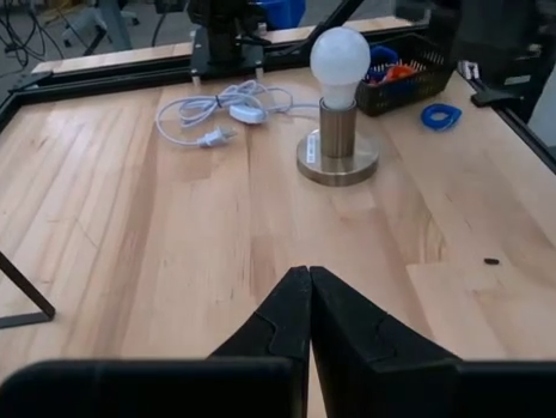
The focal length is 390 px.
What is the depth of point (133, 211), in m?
0.444
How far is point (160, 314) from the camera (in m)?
0.344
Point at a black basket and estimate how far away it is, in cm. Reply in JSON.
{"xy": [386, 96], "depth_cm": 51.6}
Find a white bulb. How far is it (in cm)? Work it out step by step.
Location: (341, 47)
Edges: (340, 28), (340, 109)
Span in pixels = 109 − 28 = 81 px
True span ≈ 7.9 cm
Distance from the camera = focal length × true span / span in pixels = 390 × 7.9 / 81 = 38.0 cm
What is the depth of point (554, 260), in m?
0.342
